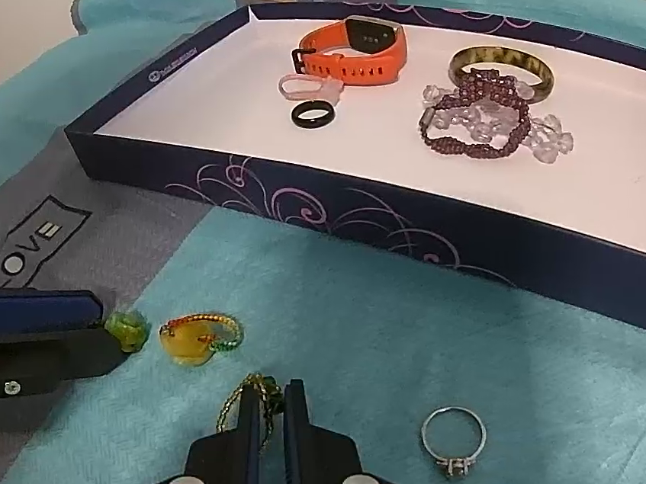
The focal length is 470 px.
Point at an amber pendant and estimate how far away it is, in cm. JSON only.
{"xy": [192, 341], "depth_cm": 14.6}
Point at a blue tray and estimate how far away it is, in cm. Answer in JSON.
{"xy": [417, 235], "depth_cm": 14.9}
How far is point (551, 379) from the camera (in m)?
0.12
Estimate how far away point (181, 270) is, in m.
0.18
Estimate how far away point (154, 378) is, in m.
0.15
